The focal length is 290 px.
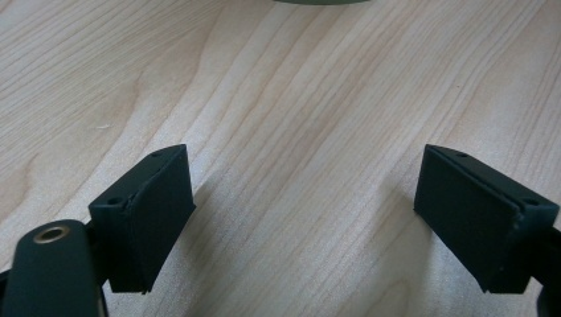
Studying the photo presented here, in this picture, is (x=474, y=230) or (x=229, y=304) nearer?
(x=474, y=230)

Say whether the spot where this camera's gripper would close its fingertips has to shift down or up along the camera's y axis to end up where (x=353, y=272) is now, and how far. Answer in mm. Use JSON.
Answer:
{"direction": "down", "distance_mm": 30}

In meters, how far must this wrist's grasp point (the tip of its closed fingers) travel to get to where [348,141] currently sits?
0.023

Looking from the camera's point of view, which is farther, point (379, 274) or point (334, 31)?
point (334, 31)

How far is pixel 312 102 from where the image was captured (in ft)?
0.404

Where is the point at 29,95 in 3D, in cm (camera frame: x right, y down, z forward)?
(-11.0, -2.8, 12.5)

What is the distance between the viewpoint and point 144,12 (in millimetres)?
147

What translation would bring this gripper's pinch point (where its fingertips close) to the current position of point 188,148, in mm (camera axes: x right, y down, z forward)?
(-46, -12, 0)

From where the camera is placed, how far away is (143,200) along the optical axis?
0.066m

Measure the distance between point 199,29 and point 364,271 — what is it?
13.1cm

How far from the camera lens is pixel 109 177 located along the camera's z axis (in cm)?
10.9

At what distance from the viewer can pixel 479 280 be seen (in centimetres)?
6.8

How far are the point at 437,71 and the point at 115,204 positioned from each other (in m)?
0.137

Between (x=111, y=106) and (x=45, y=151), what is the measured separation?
0.030 meters

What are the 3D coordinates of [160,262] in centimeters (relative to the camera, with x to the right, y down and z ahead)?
(-3.1, 2.7, 7.5)

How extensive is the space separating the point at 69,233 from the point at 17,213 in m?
0.065

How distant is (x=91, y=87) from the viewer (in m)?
0.127

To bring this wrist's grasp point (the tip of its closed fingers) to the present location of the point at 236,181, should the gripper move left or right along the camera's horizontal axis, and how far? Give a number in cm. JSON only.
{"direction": "left", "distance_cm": 2.6}

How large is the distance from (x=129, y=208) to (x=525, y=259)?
85mm

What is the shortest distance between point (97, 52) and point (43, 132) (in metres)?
0.045

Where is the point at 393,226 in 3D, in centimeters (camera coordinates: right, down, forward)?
(4.0, 2.4, 10.1)

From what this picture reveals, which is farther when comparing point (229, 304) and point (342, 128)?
point (342, 128)

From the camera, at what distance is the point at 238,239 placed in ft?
0.324

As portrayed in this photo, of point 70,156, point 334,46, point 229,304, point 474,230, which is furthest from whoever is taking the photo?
point 334,46

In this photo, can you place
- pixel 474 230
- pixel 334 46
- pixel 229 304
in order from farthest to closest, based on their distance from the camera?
pixel 334 46
pixel 229 304
pixel 474 230

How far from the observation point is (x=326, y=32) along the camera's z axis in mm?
141

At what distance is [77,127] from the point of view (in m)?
0.118
